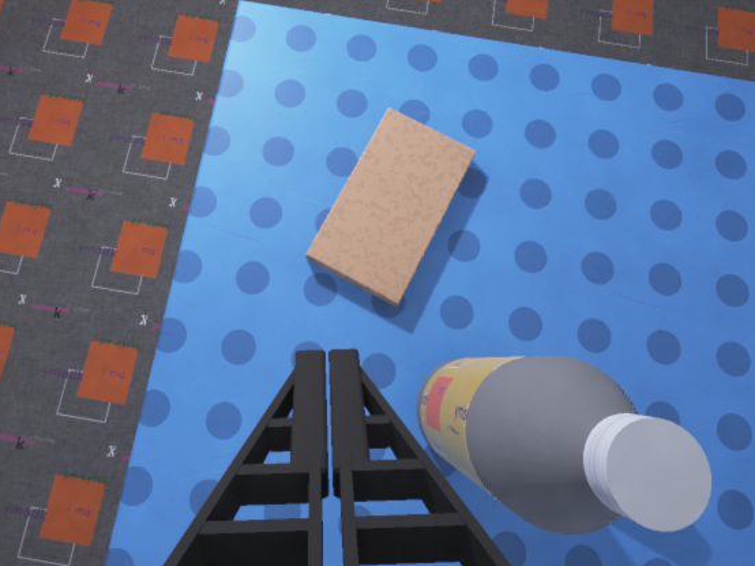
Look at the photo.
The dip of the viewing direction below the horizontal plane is 79°.
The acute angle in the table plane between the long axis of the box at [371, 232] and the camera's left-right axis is 63°.
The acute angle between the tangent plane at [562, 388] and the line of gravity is 27°.
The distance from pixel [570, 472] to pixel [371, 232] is 7.9 inches.
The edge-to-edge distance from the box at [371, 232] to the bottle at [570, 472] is 1.9 inches.
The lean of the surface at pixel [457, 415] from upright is 0°.
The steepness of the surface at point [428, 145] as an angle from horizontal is 0°.
